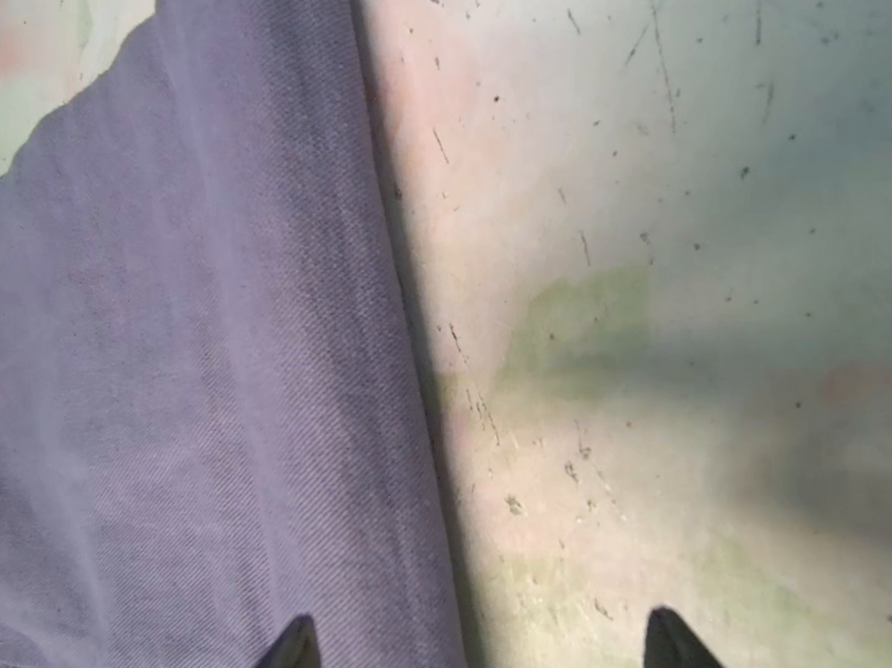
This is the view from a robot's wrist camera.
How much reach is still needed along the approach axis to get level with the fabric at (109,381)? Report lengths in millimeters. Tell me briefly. It's 113 mm.
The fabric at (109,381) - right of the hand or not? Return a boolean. false
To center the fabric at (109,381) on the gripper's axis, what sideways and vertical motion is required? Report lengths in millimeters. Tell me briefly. Move 135 mm to the left and 22 mm down.
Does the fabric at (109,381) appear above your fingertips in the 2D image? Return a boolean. True.
